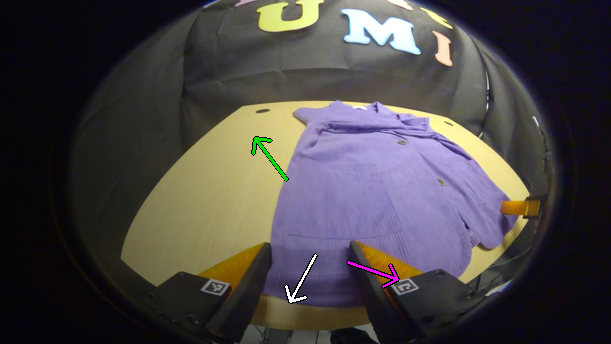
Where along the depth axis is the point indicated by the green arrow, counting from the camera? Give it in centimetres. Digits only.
41.4
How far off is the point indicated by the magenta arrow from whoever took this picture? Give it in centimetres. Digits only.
6.9
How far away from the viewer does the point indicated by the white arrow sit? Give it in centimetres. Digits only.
10.7
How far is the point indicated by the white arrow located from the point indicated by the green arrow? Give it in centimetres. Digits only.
40.9
